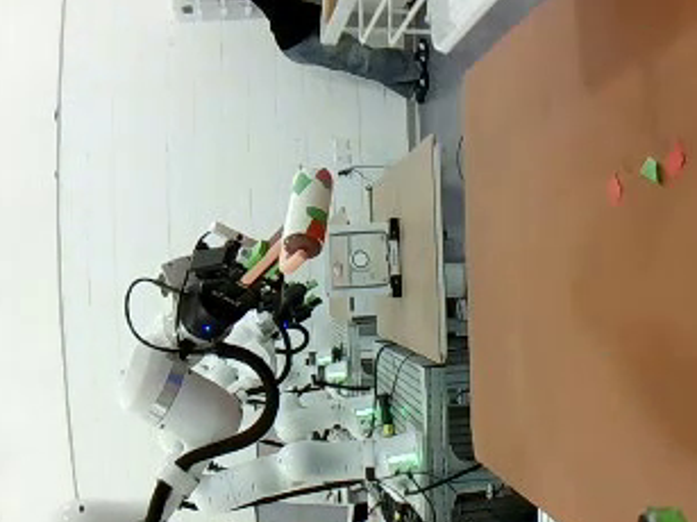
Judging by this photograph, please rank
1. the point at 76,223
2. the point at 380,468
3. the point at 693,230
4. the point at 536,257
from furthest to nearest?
the point at 76,223
the point at 380,468
the point at 536,257
the point at 693,230

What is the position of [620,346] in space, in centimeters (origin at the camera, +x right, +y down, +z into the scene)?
(26.5, 8.1, 76.8)

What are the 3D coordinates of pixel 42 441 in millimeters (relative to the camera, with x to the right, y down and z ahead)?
(-1238, 698, 3089)

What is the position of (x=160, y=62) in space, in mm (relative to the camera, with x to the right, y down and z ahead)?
(-790, -832, 3316)

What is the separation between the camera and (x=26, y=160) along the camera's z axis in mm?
3190

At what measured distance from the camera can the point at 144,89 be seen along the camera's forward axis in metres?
3.294

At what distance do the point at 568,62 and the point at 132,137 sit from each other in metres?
2.631

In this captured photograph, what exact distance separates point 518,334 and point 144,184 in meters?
2.408

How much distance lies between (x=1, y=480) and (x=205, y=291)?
246.4 cm

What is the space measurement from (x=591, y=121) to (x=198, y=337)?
0.572 meters

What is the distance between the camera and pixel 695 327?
0.615 metres

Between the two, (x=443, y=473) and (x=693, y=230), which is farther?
(x=443, y=473)

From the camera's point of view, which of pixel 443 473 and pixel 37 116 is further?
pixel 37 116

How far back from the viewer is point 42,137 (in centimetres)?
321.0

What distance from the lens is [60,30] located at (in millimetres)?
3269

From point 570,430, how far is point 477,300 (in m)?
0.462

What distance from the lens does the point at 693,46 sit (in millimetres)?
607

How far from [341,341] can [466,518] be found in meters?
1.002

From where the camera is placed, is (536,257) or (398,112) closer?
(536,257)

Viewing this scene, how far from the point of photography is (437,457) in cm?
231.9

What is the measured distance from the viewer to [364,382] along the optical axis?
3158 millimetres

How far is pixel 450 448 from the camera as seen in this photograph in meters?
2.304

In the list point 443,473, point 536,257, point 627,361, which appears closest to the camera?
point 627,361
